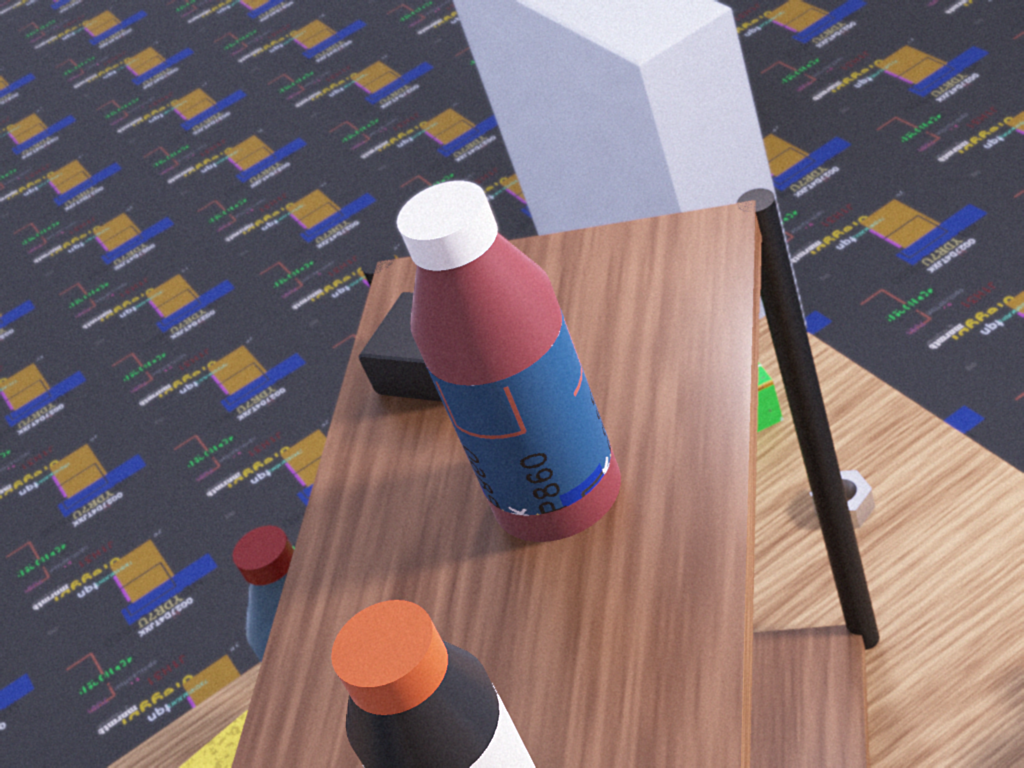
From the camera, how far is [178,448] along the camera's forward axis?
2586mm

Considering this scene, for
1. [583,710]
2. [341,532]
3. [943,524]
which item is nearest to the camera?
[583,710]

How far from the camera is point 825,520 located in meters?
0.829

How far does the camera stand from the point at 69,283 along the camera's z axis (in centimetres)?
305.8

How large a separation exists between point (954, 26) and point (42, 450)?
173.2 cm

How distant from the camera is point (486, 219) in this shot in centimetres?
51.8

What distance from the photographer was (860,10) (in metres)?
2.926

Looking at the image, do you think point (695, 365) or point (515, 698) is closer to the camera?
point (515, 698)

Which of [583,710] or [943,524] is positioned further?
[943,524]

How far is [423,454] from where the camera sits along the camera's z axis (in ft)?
2.120

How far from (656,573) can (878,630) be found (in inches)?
14.83

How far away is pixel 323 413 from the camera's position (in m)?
2.540

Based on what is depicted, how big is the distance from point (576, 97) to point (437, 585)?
167.0 centimetres

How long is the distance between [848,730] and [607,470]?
13.11 inches

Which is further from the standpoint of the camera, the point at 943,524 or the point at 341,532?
the point at 943,524

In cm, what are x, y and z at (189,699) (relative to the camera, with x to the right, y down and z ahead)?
(-43.9, 42.9, 217.7)

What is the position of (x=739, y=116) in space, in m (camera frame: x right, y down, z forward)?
(0.296, -0.348, 2.084)

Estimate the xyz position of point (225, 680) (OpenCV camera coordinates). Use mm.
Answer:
(-391, 404, 2183)

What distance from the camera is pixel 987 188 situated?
96.67 inches

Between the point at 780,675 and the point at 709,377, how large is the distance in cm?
31.3

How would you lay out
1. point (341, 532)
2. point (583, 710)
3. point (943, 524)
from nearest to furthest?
point (583, 710) < point (341, 532) < point (943, 524)

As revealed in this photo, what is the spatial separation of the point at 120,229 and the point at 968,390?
1.730 m

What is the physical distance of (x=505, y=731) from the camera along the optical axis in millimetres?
468
